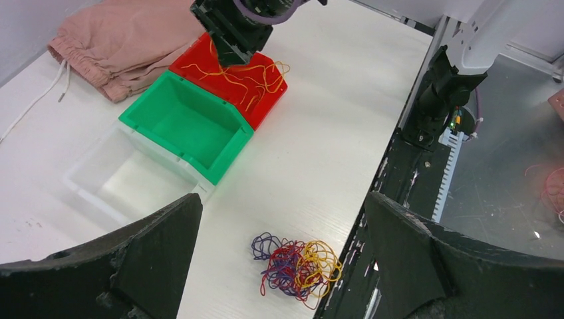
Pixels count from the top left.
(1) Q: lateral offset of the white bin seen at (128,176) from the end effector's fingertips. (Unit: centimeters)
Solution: 26.9 left
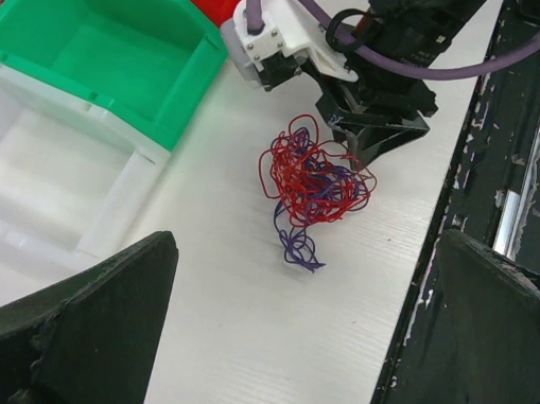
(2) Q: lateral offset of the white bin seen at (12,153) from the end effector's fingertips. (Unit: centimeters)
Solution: 28.0 left
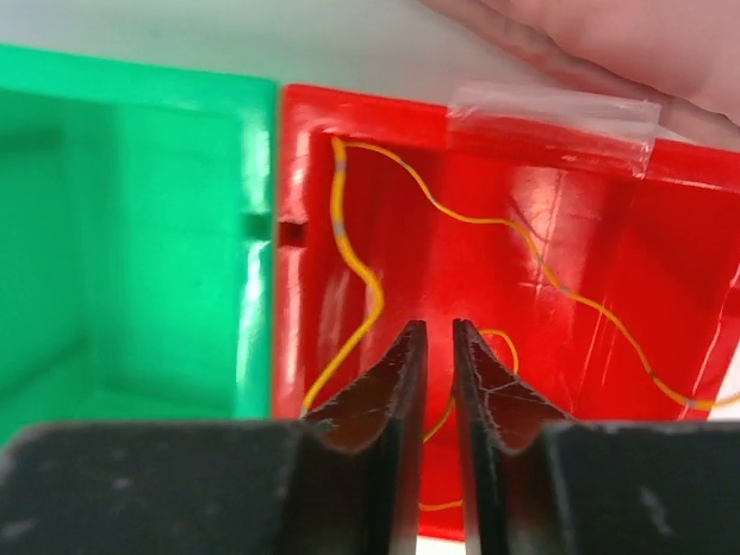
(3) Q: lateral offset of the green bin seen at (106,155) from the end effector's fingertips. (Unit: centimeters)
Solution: 13.0 left
